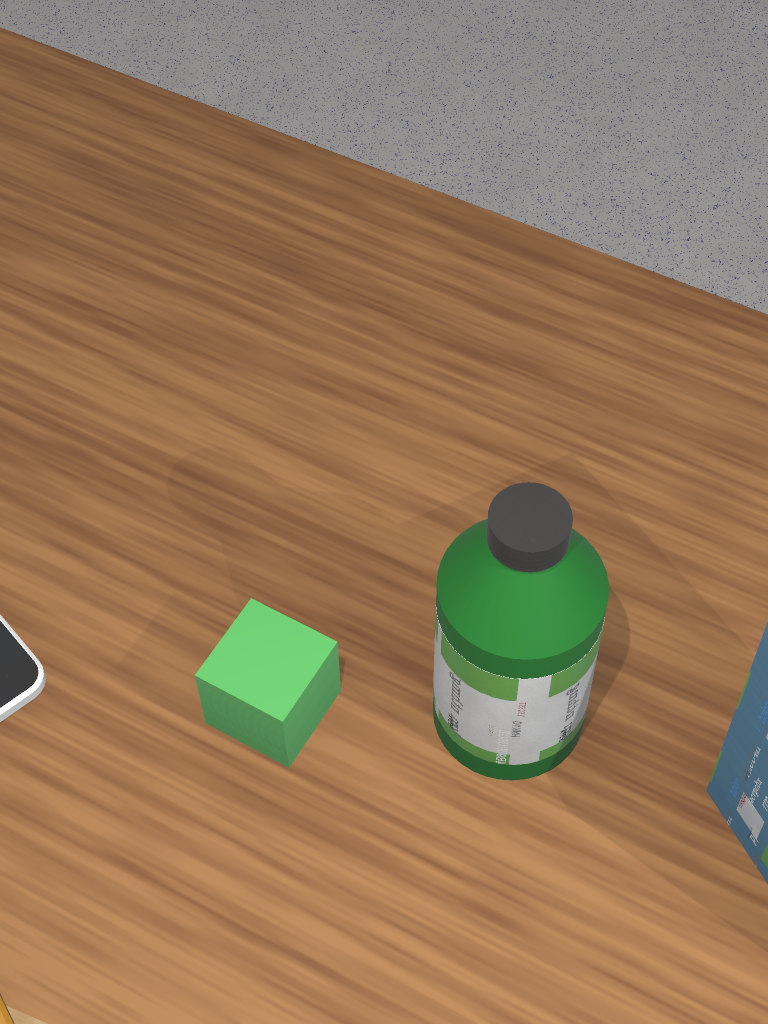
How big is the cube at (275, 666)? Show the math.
Actual size ≈ 5.7 cm
Opposite edges: (237, 739), (299, 623)
Size in the image = √((299 - 237)² + (739 - 623)²) = 132 px
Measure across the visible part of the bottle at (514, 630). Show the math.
Actual size ≈ 6.3 cm
Opposite edges: (435, 627), (601, 634)
Size in the image = √((601 - 435)² + (634 - 627)²) = 166 px
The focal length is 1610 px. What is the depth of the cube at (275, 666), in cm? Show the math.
Depth = focal length × actual size / size in the image = 1610 × 5.7 / 132 = 69.5 cm
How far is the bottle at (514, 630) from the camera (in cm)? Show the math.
Depth = focal length × actual size / size in the image = 1610 × 6.3 / 166 = 61.1 cm
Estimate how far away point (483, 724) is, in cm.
63.5
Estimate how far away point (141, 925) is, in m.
0.637
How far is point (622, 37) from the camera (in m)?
2.307
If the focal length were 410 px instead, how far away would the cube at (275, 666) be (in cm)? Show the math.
Depth = focal length × actual size / size in the image = 410 × 5.7 / 132 = 17.7 cm
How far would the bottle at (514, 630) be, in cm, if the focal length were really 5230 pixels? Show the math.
Depth = focal length × actual size / size in the image = 5230 × 6.3 / 166 = 198.5 cm
